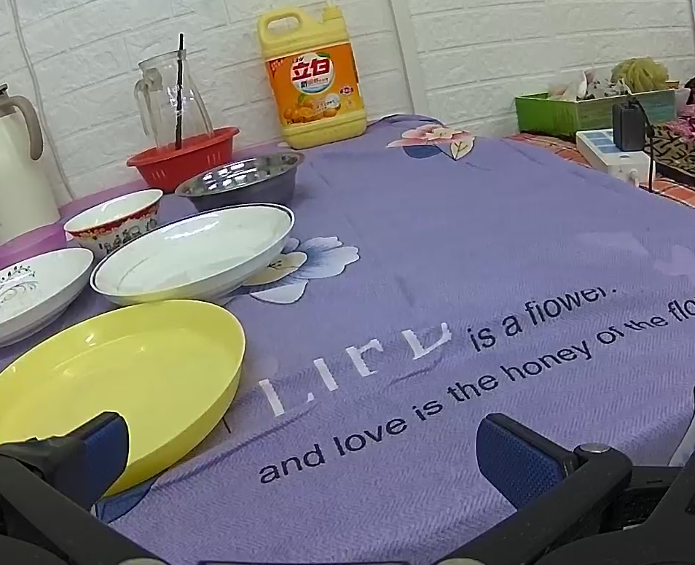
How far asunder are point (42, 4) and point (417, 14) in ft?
2.231

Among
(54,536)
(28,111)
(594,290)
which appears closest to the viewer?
(54,536)

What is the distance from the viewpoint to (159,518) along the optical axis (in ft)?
0.645

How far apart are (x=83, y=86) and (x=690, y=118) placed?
44.91 inches

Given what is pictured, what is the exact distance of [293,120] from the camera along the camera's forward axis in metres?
0.843

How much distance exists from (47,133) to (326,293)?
0.754 meters

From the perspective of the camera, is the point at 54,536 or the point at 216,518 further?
the point at 216,518

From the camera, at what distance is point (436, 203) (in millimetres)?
475

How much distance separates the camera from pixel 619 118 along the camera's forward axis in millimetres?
683

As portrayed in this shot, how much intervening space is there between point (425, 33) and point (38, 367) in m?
0.881

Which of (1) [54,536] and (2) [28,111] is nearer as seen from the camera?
(1) [54,536]

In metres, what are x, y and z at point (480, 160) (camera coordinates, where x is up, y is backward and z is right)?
(0.133, -0.572, 0.146)

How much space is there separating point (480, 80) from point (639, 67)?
32.5cm

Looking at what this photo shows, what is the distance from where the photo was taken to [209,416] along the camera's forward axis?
0.239 m

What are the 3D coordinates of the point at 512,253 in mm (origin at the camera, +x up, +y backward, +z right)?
(19, -351, 110)

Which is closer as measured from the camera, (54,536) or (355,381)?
(54,536)

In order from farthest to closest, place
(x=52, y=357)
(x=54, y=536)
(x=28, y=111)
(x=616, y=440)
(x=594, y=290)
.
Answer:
(x=28, y=111) → (x=52, y=357) → (x=594, y=290) → (x=616, y=440) → (x=54, y=536)

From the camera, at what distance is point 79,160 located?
0.868m

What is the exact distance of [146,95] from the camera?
710 millimetres

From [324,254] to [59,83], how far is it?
0.699m

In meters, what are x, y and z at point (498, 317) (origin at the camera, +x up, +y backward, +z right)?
(-0.018, -0.280, 0.080)

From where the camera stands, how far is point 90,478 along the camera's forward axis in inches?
3.98

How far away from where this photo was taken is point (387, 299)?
33.2 centimetres
